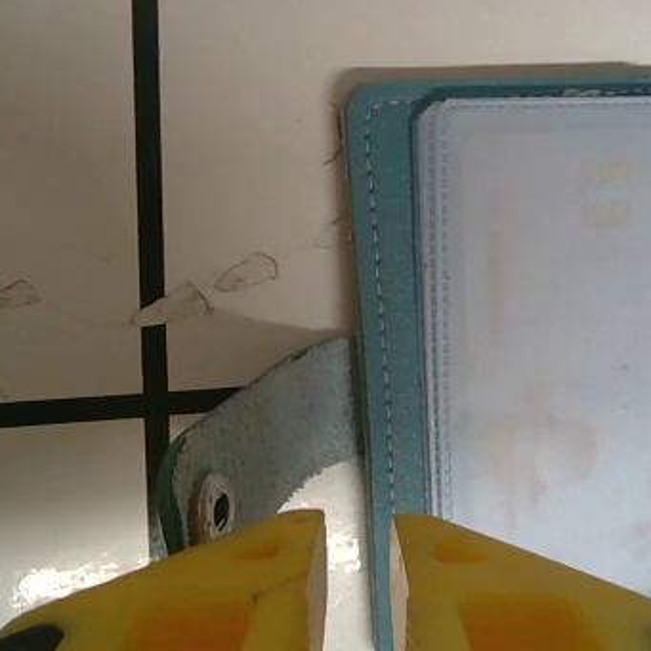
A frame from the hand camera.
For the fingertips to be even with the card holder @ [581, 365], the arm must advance 4.5 cm.
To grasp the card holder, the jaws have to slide right.
